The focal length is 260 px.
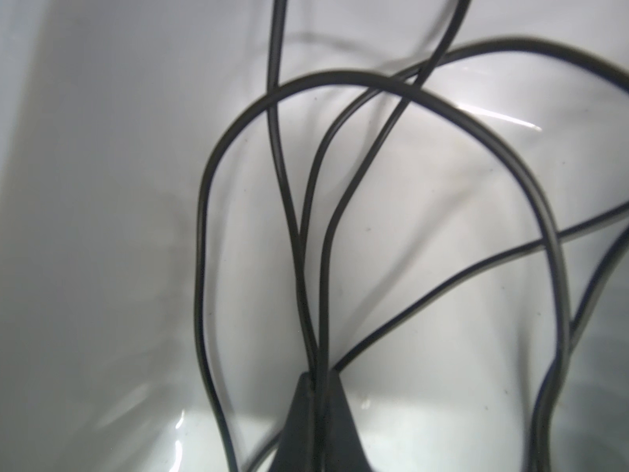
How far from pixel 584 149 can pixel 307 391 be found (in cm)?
11.8

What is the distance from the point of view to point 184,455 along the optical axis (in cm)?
10.2

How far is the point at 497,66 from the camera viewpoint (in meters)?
0.089

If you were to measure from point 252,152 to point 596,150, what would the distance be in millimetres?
118

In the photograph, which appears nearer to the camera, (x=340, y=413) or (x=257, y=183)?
(x=340, y=413)

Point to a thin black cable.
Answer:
(328, 74)

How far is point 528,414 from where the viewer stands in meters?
0.093

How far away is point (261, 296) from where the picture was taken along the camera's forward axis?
10.4 centimetres

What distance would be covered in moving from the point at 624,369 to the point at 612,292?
0.084 ft

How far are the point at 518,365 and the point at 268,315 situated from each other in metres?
0.092

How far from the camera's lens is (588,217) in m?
0.088

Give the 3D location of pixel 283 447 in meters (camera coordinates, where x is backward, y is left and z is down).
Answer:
(-0.063, 0.007, 0.047)

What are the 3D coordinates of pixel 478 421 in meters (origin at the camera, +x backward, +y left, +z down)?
(-0.095, -0.060, 0.063)

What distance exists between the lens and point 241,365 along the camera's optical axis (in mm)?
104

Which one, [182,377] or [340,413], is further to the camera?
[182,377]

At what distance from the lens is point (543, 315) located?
0.301 feet

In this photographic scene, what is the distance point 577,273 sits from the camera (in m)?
0.089
